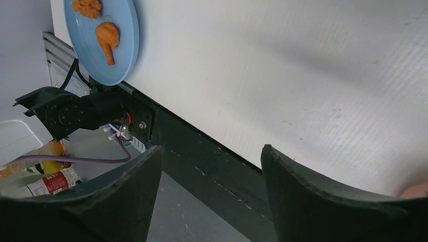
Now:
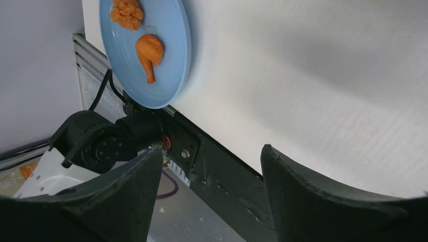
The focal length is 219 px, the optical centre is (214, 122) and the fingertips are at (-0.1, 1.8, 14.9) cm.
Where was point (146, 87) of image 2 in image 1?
[106, 69]
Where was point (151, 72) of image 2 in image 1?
[110, 55]
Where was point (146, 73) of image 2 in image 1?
[106, 56]
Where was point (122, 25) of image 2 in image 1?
[83, 14]
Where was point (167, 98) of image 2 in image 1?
[122, 75]
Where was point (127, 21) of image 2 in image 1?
[87, 10]
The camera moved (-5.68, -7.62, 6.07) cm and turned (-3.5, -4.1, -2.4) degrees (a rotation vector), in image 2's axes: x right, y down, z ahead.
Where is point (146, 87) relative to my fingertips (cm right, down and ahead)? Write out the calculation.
Same point in image 1: (106, 69)
Lens distortion: small
Corrected for the turn = (106, 69) rotated by (3.5, 4.1, 2.4) degrees = (126, 52)
Parallax in y = 52 − 87 = -35 px
Pixels from centre = 52 − 122 = -70 px
Depth = (focal length × move down − pixels from centre × move ahead) / parallax = (219 × (-7.62) − (-70) × 6.07) / (-35) = (-1668.78 − (-424.9)) / (-35) = -1243.88 / (-35) = 35.5 cm
Right of the camera = (x − centre x) × depth / focal length = (146 − 214) × 35.5 / 219 = -11.0 cm
Down from the camera = (y − centre y) × depth / focal length = (87 − 122) × 35.5 / 219 = -5.7 cm
From the fingertips = (right, down, depth) − fingertips = (-11.0, -5.7, 35.5) − (-0.1, 1.8, 14.9) = (-10.9, -7.5, 20.6) cm
Between the fingers? no
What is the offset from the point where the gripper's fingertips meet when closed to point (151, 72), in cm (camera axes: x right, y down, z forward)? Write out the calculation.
Same point in image 1: (110, 55)
Lens distortion: small
Corrected for the turn = (110, 55) rotated by (3.5, 4.1, 2.4) degrees = (130, 38)
Parallax in y = 38 − 72 = -34 px
Pixels from centre = 38 − 122 = -84 px
Depth = (focal length × move down − pixels from centre × move ahead) / parallax = (219 × (-7.62) − (-84) × 6.07) / (-34) = (-1668.78 − (-509.88)) / (-34) = -1158.9 / (-34) = 34.1 cm
Right of the camera = (x − centre x) × depth / focal length = (151 − 214) × 34.1 / 219 = -9.8 cm
Down from the camera = (y − centre y) × depth / focal length = (72 − 122) × 34.1 / 219 = -7.8 cm
From the fingertips = (right, down, depth) − fingertips = (-9.8, -7.8, 34.1) − (-0.1, 1.8, 14.9) = (-9.7, -9.6, 19.2) cm
Between the fingers? no
